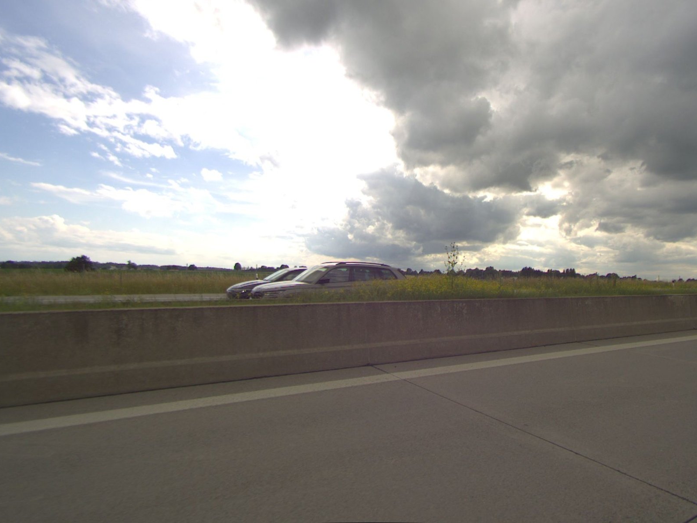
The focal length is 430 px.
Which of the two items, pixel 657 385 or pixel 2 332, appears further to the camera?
pixel 657 385

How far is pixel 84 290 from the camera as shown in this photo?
20.6m

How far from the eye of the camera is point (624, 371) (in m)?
5.97

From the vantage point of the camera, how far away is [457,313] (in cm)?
742

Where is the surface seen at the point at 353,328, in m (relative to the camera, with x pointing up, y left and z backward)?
(-0.98, -0.08, -6.50)

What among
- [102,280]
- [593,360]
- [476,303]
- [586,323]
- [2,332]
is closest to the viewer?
[2,332]

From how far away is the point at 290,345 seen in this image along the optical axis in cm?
601

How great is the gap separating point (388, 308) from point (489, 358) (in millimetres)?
1798

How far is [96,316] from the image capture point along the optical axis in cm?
502

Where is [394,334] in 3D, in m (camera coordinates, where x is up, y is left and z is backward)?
(-1.12, -0.75, -6.81)

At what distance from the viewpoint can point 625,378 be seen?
18.5 feet

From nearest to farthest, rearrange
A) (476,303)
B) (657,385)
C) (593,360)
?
(657,385)
(593,360)
(476,303)

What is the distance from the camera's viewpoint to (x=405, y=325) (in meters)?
6.87

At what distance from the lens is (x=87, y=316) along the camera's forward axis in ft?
16.4

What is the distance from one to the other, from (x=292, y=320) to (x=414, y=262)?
7.86 metres

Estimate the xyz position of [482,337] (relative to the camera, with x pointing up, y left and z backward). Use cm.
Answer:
(-133, -242, -759)

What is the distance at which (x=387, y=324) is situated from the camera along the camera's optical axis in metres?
6.73

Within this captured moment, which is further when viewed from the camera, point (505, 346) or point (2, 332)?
point (505, 346)

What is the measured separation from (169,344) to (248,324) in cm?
95

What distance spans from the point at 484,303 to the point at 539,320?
1540 mm

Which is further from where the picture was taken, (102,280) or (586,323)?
(102,280)

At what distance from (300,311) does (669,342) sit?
759 cm

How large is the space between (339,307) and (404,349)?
1.29 meters
